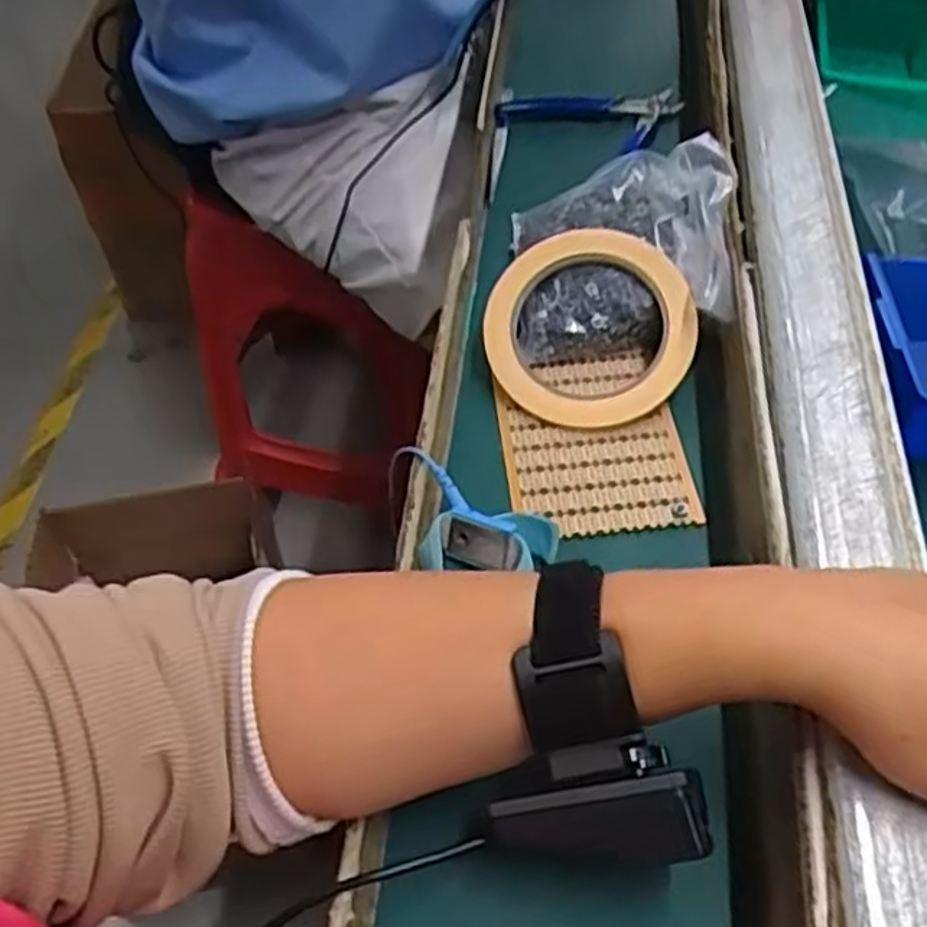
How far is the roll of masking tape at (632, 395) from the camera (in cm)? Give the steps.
Edges: (482, 328), (698, 328)
Real size ≈ 10.8 cm
Size in pixels = 698 − 482 = 216 px
Focal length ≈ 920 px
Depth = focal length × real size ÷ size in pixels = 920 × 10.8 ÷ 216 = 46.0 cm
